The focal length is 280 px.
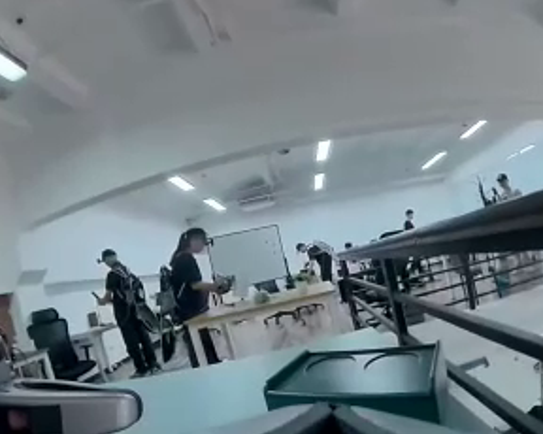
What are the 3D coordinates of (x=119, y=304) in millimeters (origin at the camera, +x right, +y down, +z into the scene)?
(-2248, 1187, 3914)

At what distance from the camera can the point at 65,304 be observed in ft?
12.09

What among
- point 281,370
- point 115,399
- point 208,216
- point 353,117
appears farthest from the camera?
point 208,216

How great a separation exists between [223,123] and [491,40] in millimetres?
3208

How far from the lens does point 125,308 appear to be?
3900 millimetres

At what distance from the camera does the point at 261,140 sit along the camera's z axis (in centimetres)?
276.3

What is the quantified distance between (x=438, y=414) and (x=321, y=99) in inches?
113.38

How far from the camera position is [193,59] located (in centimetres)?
297.9

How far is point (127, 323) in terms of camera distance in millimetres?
3872

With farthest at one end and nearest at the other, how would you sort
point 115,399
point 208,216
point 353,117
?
point 208,216, point 353,117, point 115,399

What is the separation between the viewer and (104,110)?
307.9cm

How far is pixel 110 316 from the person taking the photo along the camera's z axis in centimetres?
445.1

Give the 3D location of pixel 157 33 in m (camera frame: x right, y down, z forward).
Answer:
(-1.209, -1.899, 2.779)

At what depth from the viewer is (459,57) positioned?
2.63m

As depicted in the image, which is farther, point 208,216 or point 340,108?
point 208,216

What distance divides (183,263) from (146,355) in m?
1.98

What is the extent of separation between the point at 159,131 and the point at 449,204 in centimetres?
486.5

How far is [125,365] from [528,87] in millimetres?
6899

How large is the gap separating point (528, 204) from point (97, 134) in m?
3.71

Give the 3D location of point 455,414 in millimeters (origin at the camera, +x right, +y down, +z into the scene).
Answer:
(226, 245, 255)

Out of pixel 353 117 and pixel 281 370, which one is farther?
pixel 353 117

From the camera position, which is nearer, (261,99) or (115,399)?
(115,399)

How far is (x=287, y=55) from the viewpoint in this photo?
2.85 m
